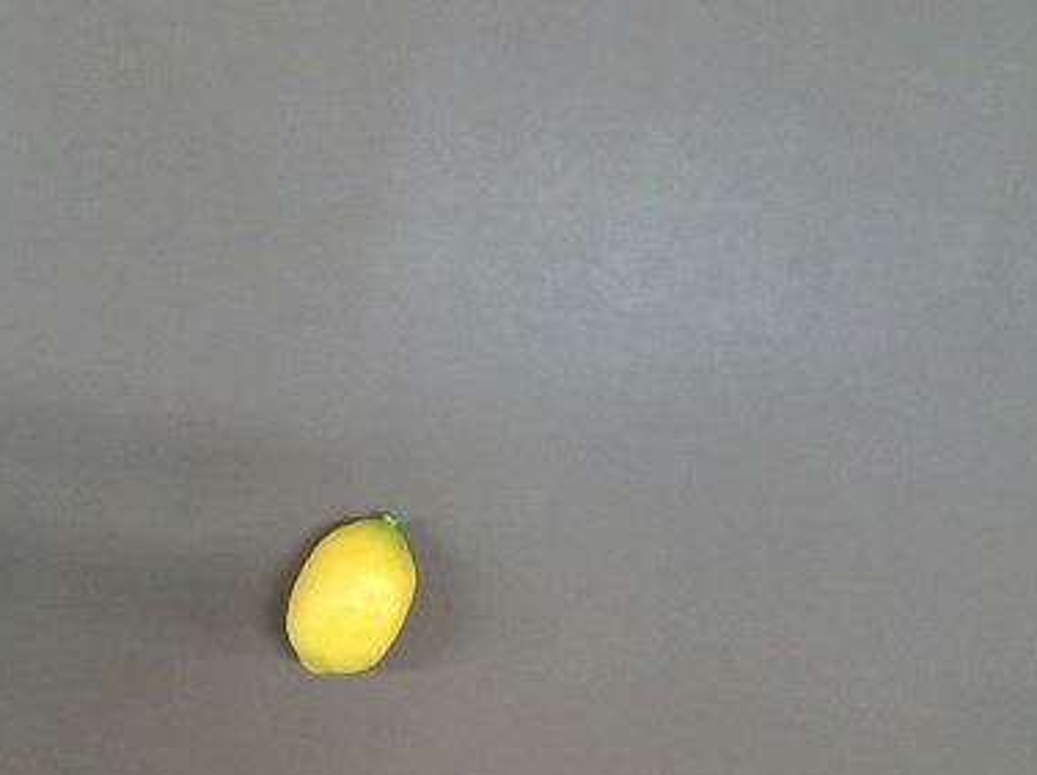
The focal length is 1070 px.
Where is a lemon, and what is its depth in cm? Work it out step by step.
Location: (353, 592)
Opposite edges: (350, 523), (350, 671)
Span in the image = 671 - 523 = 148 px
Physical span: about 7.6 cm
Distance from the camera = focal length * physical span / span in the image = 1070 * 7.6 / 148 = 54.9 cm
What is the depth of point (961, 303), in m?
0.60
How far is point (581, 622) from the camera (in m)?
0.61
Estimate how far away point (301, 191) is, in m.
0.58
